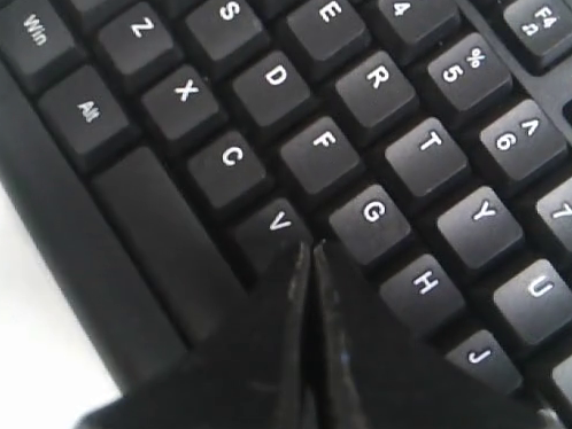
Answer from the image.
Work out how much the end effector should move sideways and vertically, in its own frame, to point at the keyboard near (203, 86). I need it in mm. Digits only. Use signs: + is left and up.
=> 24, 43
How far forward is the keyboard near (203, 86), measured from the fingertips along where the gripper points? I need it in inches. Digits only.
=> 1.1
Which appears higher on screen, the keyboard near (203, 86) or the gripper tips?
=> the keyboard near (203, 86)
